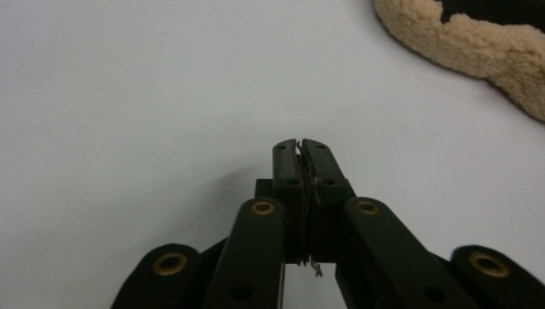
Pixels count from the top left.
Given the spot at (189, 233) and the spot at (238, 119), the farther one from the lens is the spot at (238, 119).
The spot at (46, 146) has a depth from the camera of 13.6 centimeters.
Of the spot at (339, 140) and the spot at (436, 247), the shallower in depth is the spot at (436, 247).
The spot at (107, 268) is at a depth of 11.3 centimeters.
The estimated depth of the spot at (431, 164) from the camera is 15.1 centimeters.
